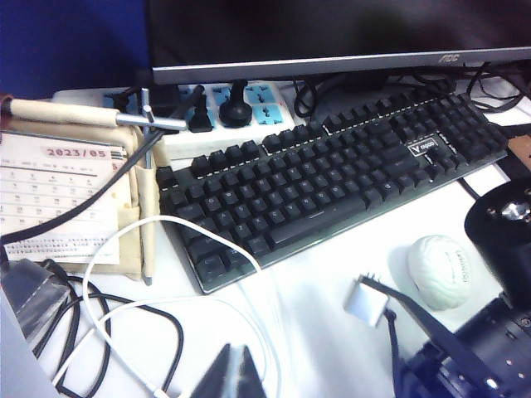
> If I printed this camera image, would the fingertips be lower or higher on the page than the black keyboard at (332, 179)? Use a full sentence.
The fingertips are lower in the camera image.
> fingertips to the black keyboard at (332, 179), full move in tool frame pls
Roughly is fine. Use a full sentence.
The fingertips will meet the black keyboard at (332, 179) after a gripper-frame move of 0.07 meters right, 0.10 meters down and 0.31 meters forward.
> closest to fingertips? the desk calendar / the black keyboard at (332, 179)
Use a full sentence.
Of the desk calendar and the black keyboard, the manipulator's fingertips sit nearer to the desk calendar.
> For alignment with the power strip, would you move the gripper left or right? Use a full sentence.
To reach the power strip, the hand has to go left.
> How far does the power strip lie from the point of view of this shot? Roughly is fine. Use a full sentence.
Relative to the camera, the power strip sits at a depth of 0.42 meters.
